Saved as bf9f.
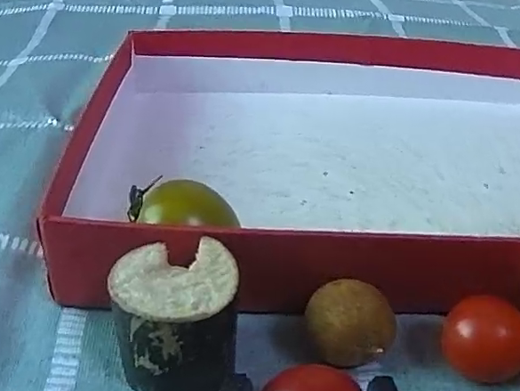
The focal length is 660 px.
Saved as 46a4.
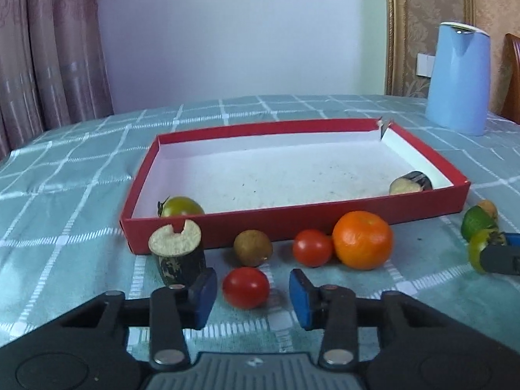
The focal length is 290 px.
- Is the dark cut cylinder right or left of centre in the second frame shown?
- left
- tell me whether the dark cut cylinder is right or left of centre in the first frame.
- left
